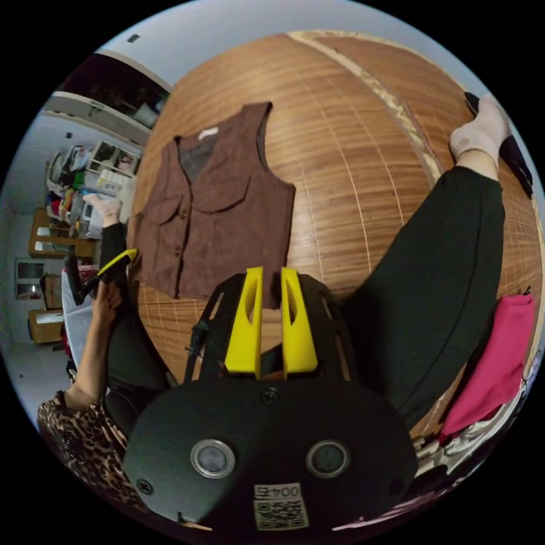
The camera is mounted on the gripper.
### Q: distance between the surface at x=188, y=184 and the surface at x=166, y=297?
About 0.295m

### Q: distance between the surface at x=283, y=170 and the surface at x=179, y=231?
About 0.265m

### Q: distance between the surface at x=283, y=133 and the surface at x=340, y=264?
About 0.290m

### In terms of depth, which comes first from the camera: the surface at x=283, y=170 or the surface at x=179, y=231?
The surface at x=283, y=170

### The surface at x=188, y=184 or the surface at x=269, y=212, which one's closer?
The surface at x=269, y=212

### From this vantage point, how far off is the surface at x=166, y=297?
About 0.359m

